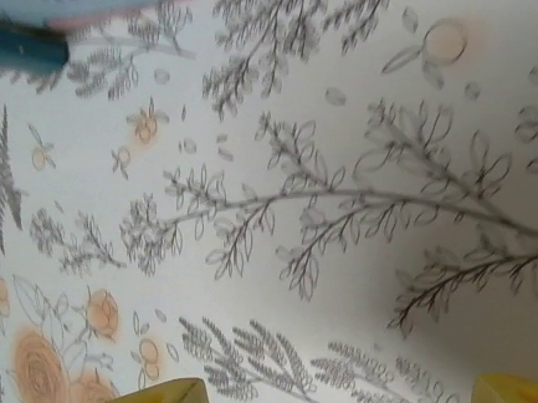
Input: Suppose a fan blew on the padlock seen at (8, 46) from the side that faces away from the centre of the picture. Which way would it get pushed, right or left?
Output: right
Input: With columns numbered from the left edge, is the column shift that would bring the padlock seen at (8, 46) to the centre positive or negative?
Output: positive
